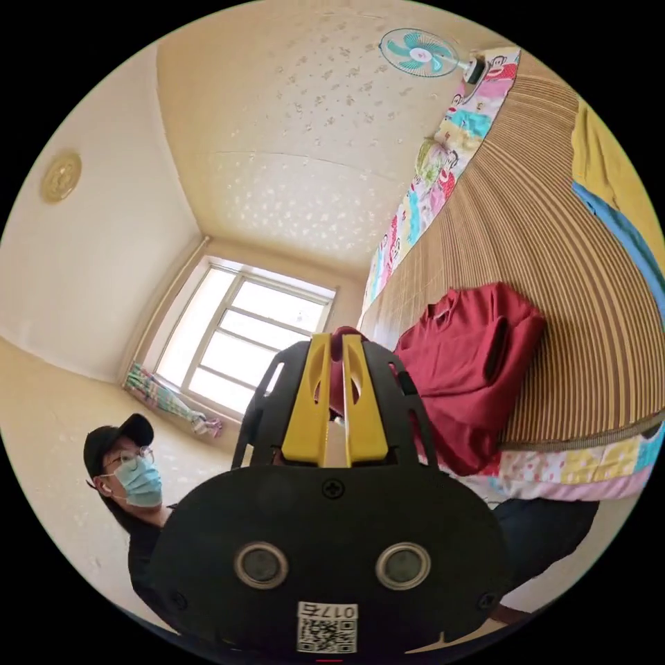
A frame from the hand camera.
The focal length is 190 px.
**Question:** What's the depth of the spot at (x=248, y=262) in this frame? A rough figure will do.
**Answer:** 228 cm

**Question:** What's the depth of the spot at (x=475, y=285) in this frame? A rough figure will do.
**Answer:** 39 cm

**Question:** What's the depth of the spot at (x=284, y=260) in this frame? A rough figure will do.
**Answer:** 236 cm

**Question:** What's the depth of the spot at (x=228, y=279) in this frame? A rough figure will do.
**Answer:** 244 cm

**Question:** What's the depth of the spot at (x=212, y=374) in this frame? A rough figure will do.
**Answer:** 208 cm

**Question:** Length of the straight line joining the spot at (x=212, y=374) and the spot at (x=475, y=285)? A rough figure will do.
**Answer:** 256 cm

